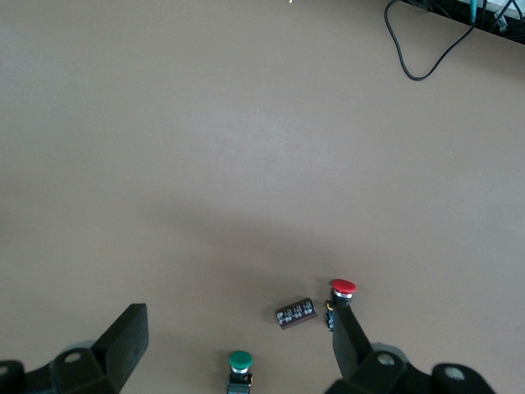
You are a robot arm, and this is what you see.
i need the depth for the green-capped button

20.1in

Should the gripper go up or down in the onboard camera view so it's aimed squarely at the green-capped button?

down

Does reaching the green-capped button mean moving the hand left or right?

left

